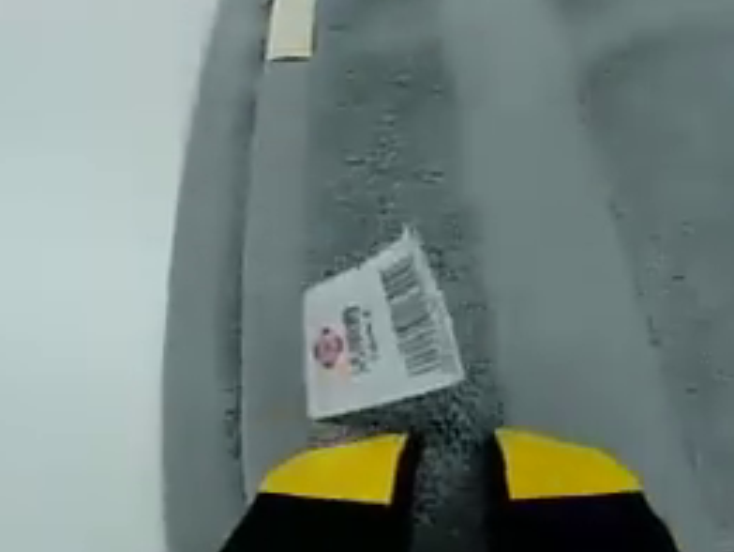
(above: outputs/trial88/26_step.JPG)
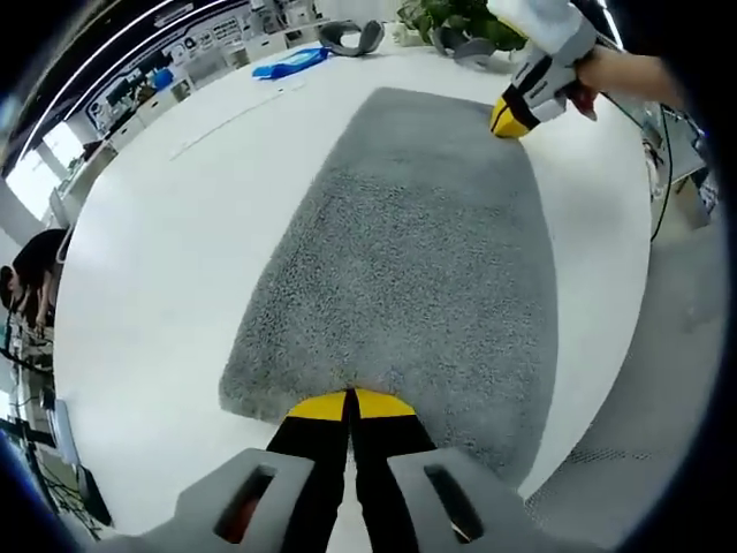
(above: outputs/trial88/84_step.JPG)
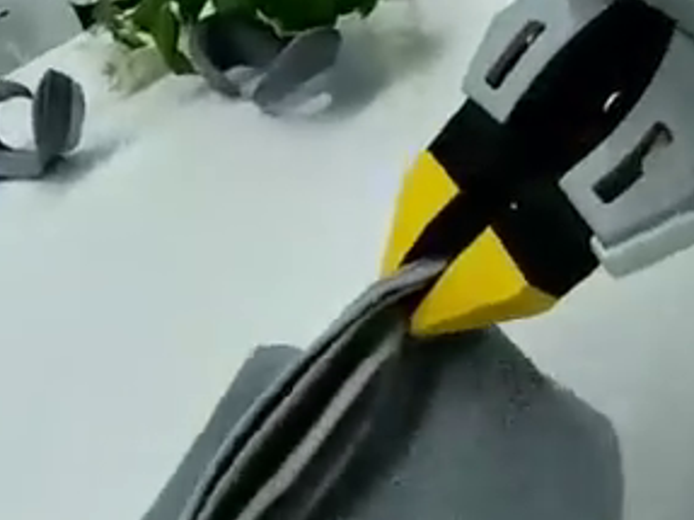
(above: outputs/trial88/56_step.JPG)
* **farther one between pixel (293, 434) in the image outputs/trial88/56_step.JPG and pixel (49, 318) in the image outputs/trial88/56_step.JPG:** Pixel (49, 318) in the image outputs/trial88/56_step.JPG
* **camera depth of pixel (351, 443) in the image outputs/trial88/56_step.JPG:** 5.5 inches
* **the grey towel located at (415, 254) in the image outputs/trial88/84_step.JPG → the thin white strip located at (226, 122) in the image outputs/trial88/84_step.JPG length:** 15.3 inches
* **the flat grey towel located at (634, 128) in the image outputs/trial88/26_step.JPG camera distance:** 6.5 inches
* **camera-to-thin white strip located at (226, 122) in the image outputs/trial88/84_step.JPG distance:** 11.8 inches
